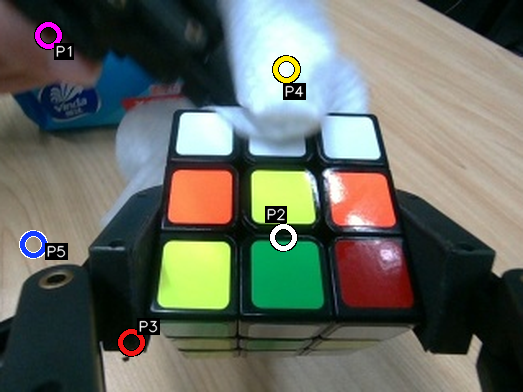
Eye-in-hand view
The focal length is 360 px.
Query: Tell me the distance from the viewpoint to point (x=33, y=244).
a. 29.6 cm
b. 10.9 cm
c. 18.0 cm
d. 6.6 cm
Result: c
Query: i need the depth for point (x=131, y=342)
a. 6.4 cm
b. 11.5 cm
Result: a
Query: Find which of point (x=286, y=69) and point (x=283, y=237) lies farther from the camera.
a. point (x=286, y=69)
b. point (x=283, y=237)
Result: a
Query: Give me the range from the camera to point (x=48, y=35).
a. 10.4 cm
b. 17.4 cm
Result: a
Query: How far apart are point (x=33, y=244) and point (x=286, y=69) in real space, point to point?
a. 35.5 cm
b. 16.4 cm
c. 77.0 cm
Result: b
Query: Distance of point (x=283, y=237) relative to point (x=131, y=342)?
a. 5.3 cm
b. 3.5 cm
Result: b
